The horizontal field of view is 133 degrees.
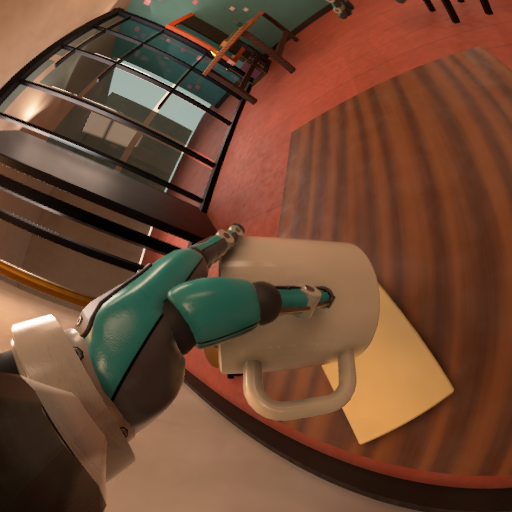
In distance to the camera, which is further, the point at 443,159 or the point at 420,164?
the point at 420,164

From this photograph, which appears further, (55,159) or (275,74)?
(275,74)

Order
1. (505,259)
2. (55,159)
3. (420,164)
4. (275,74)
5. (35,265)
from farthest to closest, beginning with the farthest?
(35,265) > (275,74) > (55,159) > (420,164) > (505,259)

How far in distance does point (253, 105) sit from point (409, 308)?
303.4 cm

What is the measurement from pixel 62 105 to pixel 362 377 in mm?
5647

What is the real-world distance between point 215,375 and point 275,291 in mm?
1352

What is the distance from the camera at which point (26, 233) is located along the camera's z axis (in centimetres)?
325.9

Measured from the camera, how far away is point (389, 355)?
18.8cm

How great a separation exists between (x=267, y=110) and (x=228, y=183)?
924 mm

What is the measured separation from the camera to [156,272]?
0.209 ft

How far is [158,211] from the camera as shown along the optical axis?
4.549 ft

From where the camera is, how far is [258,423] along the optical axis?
2.579 ft

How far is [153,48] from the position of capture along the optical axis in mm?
1905

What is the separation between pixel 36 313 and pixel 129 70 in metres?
2.928

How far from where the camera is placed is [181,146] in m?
2.107

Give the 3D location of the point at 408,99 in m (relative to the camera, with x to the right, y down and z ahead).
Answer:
(0.264, -0.271, 0.249)

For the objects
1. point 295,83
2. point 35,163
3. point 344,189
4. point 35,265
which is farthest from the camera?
point 35,265

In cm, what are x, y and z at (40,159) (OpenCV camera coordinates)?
(-144.3, -64.6, 86.9)

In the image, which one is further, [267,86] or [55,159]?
[267,86]

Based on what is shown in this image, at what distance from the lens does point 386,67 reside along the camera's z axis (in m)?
0.839

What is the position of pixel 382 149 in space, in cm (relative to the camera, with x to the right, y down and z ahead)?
(19.8, -16.7, 27.9)

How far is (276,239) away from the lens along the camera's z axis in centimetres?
14.5

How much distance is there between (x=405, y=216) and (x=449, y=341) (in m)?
0.157
